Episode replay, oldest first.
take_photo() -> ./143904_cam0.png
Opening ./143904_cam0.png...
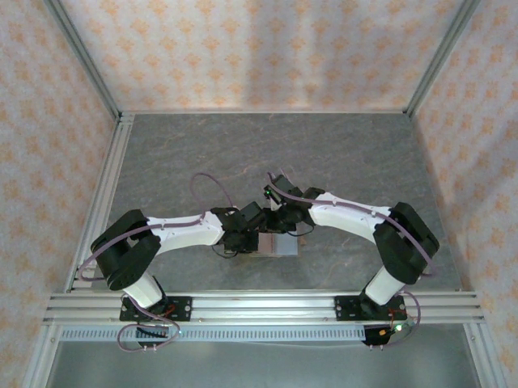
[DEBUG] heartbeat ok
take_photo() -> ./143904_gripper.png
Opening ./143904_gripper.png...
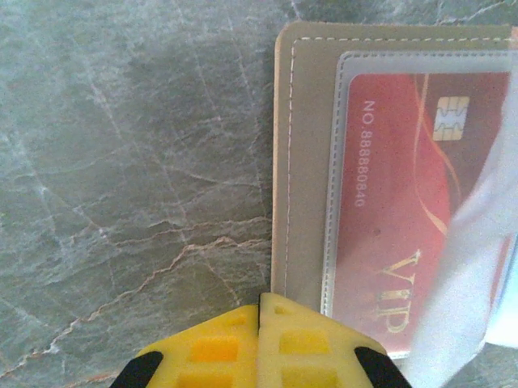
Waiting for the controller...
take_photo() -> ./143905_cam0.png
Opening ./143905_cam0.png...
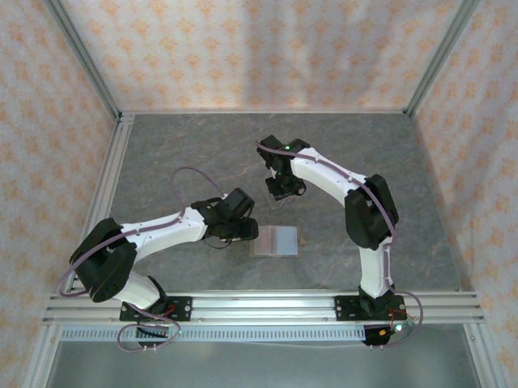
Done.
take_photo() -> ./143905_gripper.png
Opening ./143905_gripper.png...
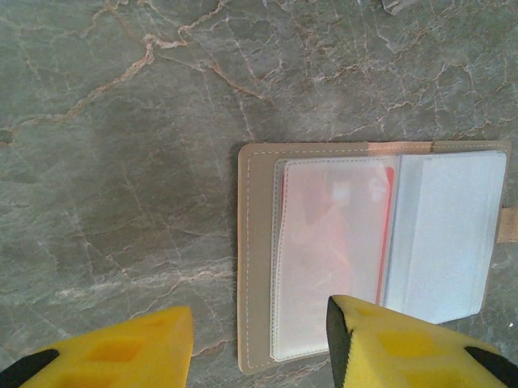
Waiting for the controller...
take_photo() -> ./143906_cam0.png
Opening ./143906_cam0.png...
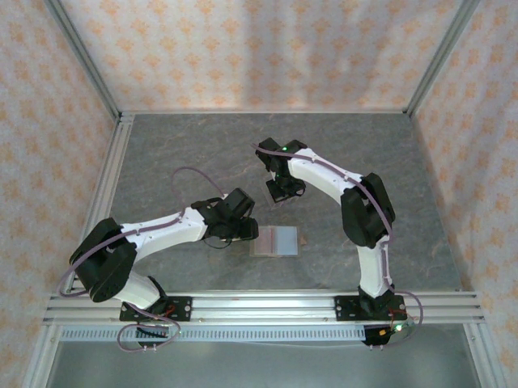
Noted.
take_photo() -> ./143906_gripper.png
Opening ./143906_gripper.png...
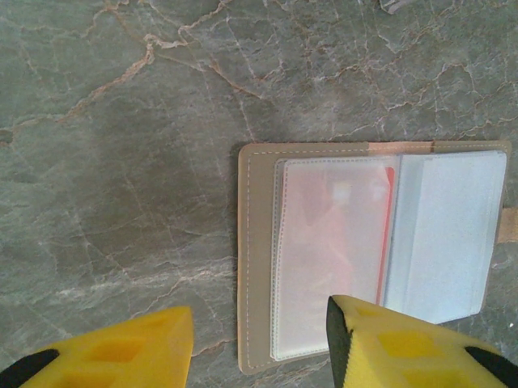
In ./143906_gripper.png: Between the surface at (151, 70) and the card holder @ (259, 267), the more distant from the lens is the card holder @ (259, 267).
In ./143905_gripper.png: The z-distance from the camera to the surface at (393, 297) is 16.0 centimeters.
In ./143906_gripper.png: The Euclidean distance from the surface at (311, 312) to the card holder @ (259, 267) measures 3.5 centimeters.
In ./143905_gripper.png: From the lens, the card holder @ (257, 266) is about 13.4 centimeters away.
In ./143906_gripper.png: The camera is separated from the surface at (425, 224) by 15.5 centimeters.
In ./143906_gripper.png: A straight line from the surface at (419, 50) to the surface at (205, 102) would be 10.5 centimeters long.
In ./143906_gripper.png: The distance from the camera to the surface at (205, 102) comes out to 12.0 centimeters.
